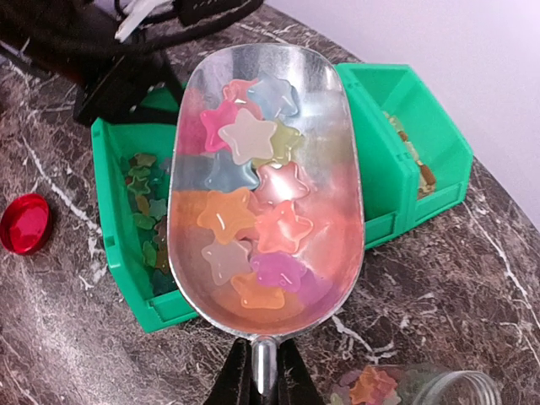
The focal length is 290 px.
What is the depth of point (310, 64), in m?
0.10
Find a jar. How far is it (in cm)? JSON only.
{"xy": [377, 388], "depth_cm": 18.9}
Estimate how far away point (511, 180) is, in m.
0.38
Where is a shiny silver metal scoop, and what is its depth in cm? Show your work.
Pixel: (233, 278)
Opposite edges: (168, 219), (363, 219)
Apparent span = 363 - 168 = 195 px
Real span ≈ 6.0 cm
Depth = focal length · real span / apparent span = 290 · 6.0 / 195 = 8.9 cm
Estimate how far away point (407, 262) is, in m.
0.28
